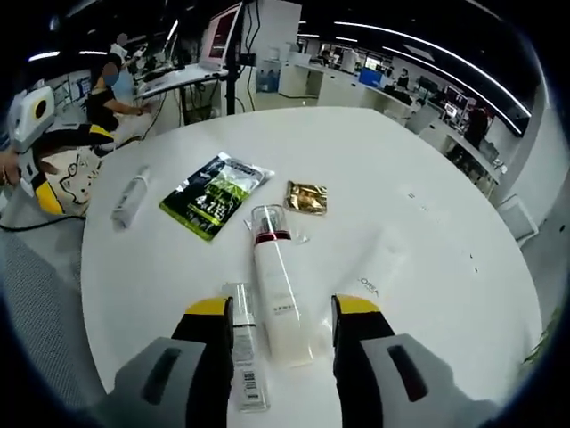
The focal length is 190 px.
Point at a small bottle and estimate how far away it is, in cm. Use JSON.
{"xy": [273, 250], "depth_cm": 17.7}
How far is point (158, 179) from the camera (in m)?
0.283
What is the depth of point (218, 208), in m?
0.251
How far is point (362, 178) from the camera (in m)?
0.344
